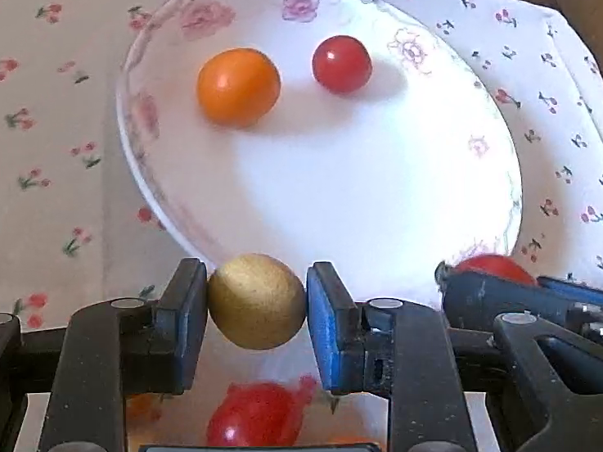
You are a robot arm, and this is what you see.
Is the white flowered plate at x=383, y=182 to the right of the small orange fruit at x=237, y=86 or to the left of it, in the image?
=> right
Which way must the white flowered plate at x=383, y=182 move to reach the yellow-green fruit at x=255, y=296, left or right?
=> left
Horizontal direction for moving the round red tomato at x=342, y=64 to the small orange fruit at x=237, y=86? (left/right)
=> left
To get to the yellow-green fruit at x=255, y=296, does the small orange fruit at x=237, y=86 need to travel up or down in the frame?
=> down
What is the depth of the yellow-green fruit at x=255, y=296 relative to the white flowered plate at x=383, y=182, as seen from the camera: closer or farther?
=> closer
